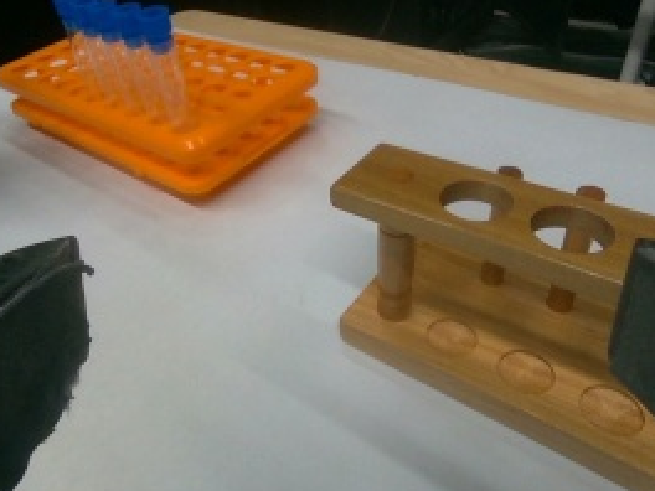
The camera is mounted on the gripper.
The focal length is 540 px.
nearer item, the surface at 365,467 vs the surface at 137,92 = surface at 365,467
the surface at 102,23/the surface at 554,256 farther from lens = surface at 102,23
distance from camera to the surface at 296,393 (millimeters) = 226
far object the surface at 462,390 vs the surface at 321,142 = surface at 321,142
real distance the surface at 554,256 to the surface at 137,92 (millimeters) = 255
